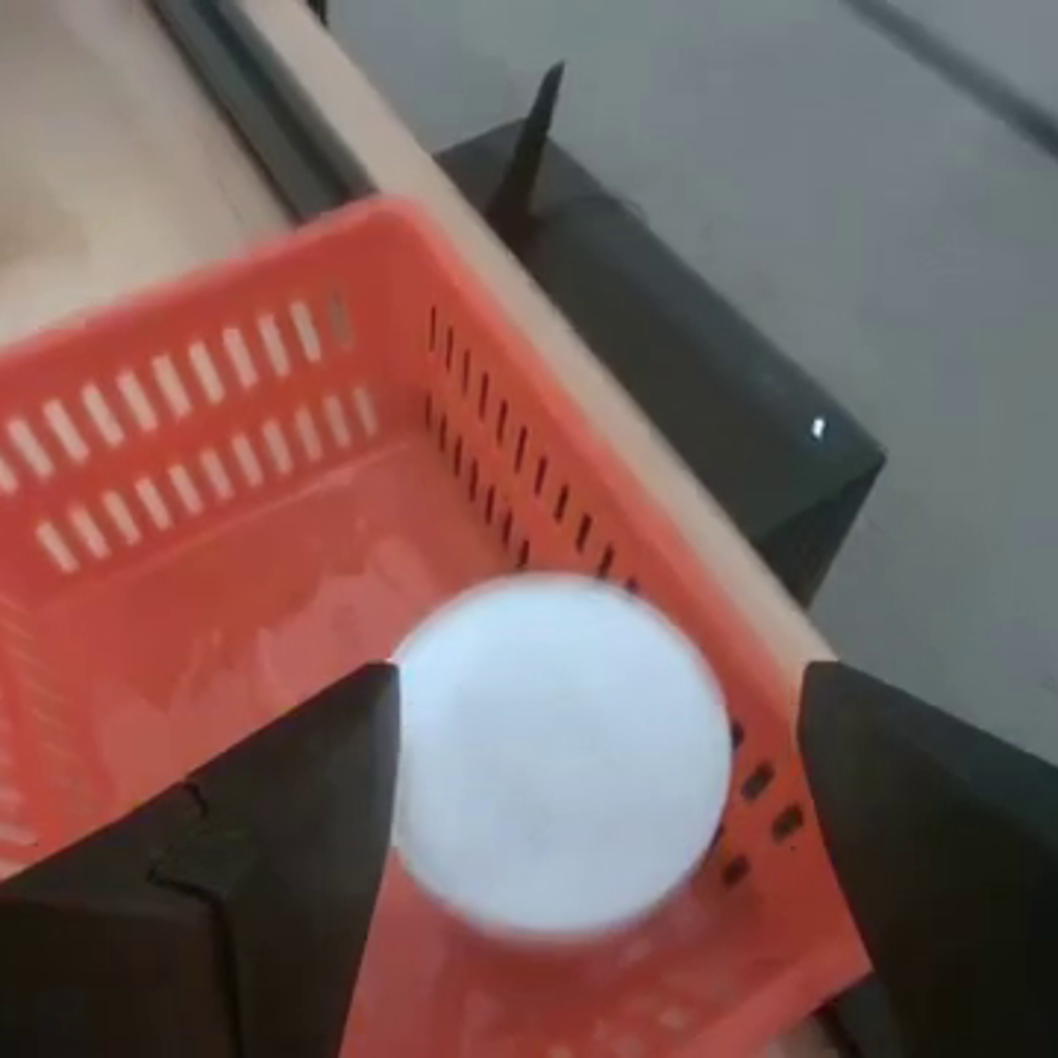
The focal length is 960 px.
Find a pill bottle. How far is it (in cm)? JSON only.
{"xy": [553, 756], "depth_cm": 11.6}
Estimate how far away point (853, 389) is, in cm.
128.9
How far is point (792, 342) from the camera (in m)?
1.333
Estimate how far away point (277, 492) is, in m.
0.210
